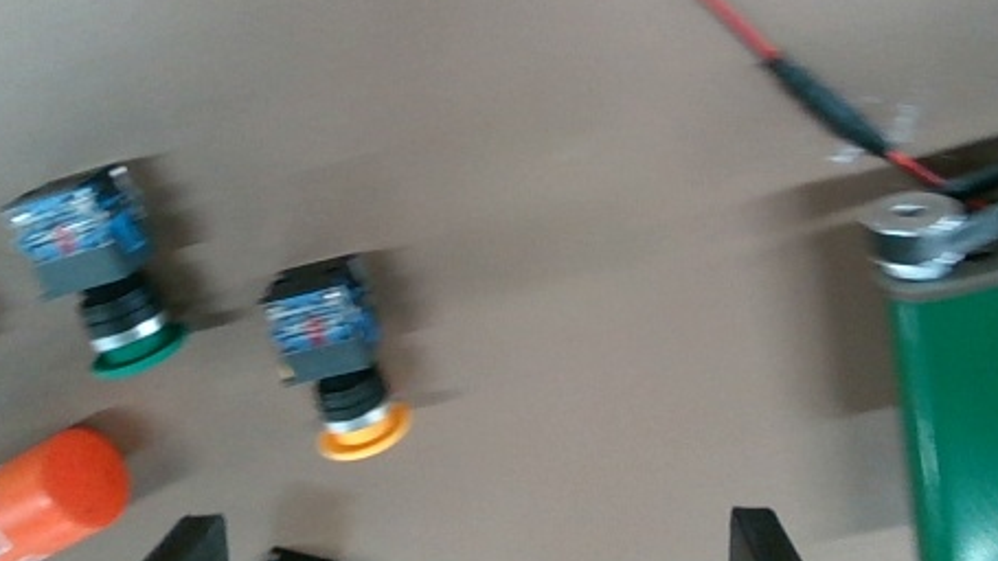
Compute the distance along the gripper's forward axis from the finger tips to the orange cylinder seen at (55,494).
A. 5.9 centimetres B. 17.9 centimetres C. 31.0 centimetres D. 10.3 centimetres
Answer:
B
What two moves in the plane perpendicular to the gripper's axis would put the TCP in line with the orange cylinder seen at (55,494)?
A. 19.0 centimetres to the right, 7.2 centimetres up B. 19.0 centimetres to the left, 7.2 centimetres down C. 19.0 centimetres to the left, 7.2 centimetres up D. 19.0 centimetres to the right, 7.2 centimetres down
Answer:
B
